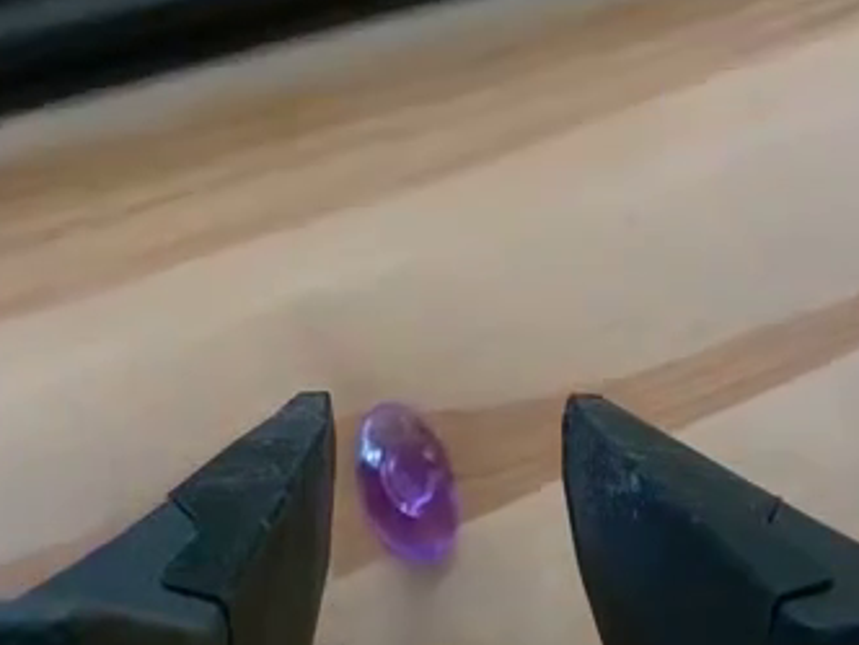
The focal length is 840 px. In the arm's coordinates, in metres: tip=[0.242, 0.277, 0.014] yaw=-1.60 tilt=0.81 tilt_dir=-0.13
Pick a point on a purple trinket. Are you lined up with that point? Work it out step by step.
Purple trinket: pixel (407, 483)
Where the gripper would land if lowered vertically: (431, 480)
Error right in the picture ≈ -0.004 m
Error up in the picture ≈ 0.000 m
Picture right, in the arm's axes = (cos(yaw), sin(yaw)) = (cos(-1.60), sin(-1.60)) = (-0.029, -1.000)
Picture up, in the arm's axes = (-sin(yaw), cos(yaw)) = (1.000, -0.029)
Move = error right × picture right + error up × picture up = -0.004 × (-0.029, -1.000) + 0.000 × (1.000, -0.029) = (0.000, 0.004) m
Goal = tip + move = (0.242, 0.277) + (0.000, 0.004) = (0.242, 0.281) m
Length of the move = √(0.000² + 0.004²) = 0.004 m
Lined up (within 0.02 m)? 0.004 < 0.02, so yes
